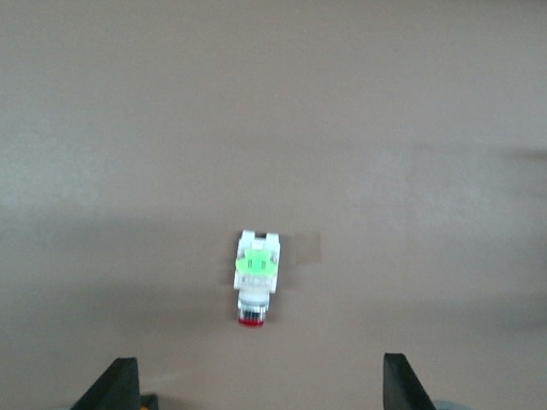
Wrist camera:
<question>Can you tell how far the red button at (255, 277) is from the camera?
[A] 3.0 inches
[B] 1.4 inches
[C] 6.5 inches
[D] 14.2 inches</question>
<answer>[D]</answer>
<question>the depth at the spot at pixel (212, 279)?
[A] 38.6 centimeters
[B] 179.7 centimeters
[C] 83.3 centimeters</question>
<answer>[A]</answer>
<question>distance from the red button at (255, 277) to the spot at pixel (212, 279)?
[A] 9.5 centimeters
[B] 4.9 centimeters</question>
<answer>[B]</answer>
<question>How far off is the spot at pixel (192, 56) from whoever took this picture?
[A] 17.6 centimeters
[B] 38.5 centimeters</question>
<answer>[B]</answer>
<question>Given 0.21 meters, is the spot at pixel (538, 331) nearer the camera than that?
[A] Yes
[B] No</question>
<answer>[B]</answer>
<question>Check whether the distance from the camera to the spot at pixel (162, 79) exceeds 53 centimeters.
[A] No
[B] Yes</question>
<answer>[A]</answer>
